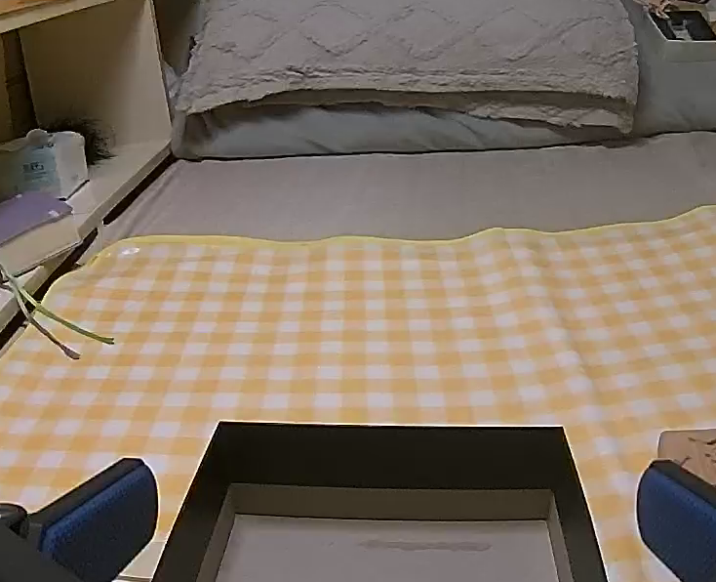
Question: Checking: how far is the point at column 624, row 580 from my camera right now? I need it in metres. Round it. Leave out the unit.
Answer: 0.37

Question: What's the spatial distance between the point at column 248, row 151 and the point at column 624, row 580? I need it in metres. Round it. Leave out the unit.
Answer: 0.92

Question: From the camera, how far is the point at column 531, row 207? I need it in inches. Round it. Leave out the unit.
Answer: 36

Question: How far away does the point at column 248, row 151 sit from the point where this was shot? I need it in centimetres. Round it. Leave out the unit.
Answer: 113

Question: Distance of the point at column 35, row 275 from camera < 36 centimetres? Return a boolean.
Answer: false

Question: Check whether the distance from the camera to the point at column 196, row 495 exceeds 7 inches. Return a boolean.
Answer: true

